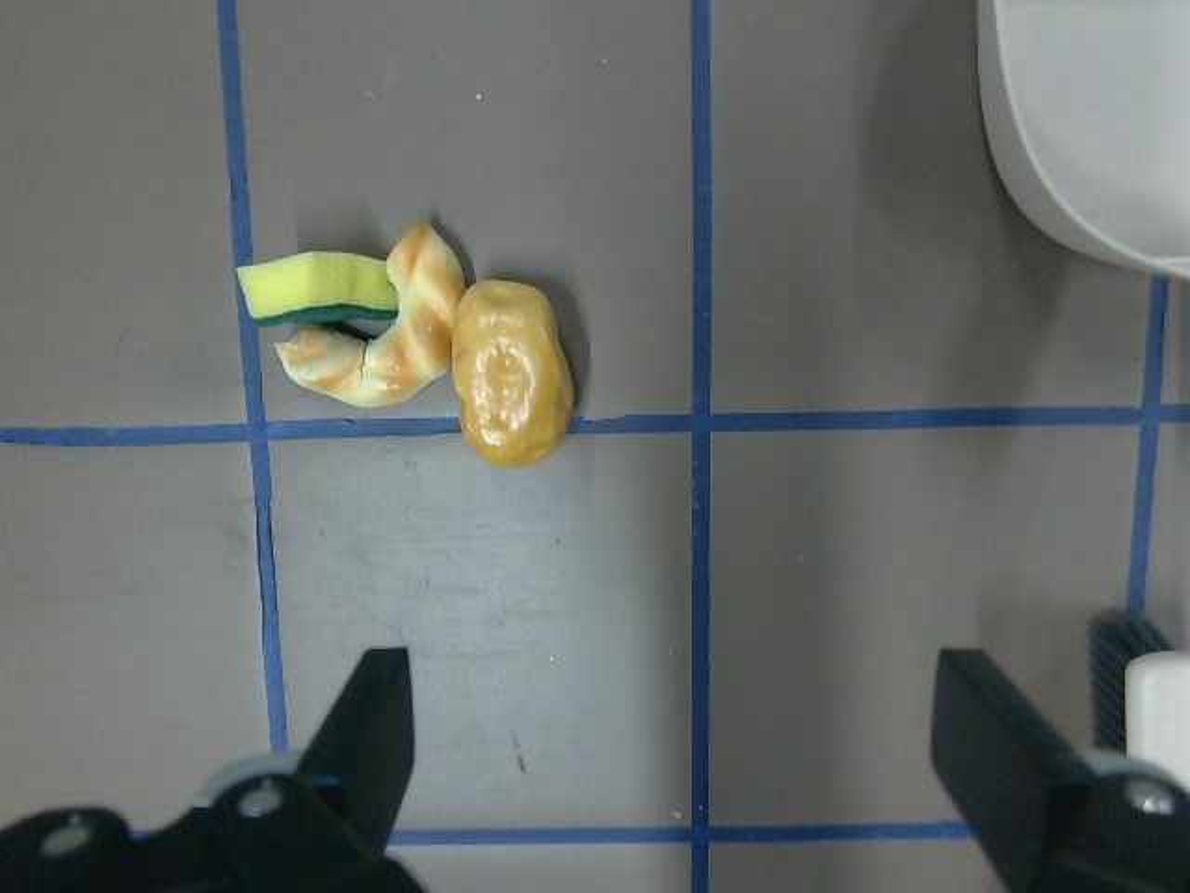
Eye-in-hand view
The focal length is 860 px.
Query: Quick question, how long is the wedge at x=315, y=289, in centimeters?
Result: 7.2cm
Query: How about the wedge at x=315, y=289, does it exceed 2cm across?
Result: yep
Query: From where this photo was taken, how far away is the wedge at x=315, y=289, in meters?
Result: 0.401m
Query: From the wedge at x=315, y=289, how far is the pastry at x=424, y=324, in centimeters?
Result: 5.4cm
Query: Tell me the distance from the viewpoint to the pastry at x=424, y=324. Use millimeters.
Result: 428mm
